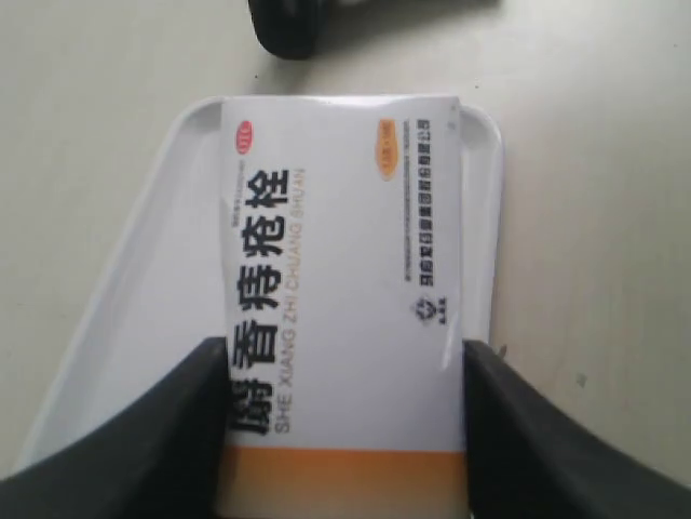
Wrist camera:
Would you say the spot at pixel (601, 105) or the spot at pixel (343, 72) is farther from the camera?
The spot at pixel (343, 72) is further away.
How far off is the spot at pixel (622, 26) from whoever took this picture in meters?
It's about 0.301 m away.
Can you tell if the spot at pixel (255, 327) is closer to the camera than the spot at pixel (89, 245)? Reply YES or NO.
YES
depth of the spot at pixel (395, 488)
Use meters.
I'd say 0.100 m.
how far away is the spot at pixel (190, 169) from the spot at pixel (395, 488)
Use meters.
Straight line: 0.260 m.
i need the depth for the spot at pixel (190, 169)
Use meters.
Maybe 0.323 m.
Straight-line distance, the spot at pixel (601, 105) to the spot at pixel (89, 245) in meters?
~0.294 m
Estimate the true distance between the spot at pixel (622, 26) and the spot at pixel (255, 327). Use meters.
approx 0.293 m
